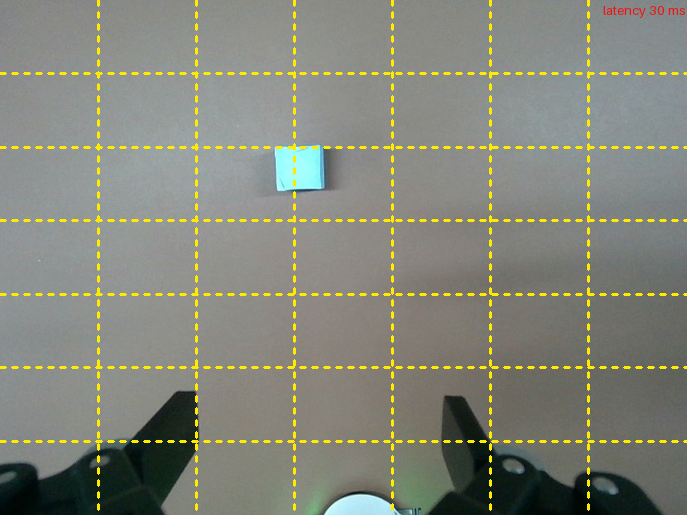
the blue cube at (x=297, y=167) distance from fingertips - 44.6 centimeters
